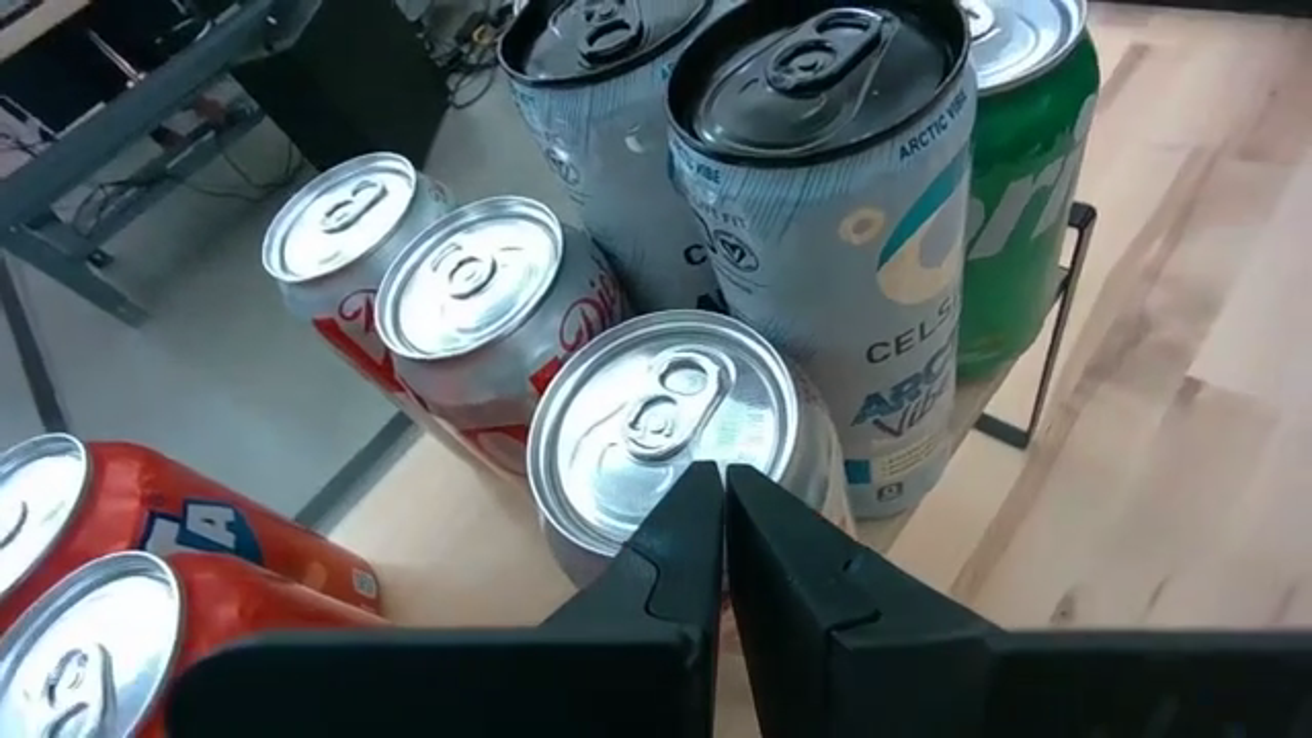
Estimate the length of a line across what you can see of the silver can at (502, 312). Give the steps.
Real size ≈ 5.6 cm
Opposite edges: (431, 406), (568, 227)
Size in pixels = sqrt((568 - 431)^2 + (406 - 227)^2) = 225 px
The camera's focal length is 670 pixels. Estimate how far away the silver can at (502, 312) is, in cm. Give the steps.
Distance from the camera = focal length * real size / size in pixels = 670 * 5.6 / 225 = 16.7 cm
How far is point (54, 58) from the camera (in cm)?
205.3
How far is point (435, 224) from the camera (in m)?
0.182
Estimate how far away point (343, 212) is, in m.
0.202
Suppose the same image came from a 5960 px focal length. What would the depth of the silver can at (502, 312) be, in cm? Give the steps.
Distance from the camera = focal length * real size / size in pixels = 5960 * 5.6 / 225 = 148.3 cm
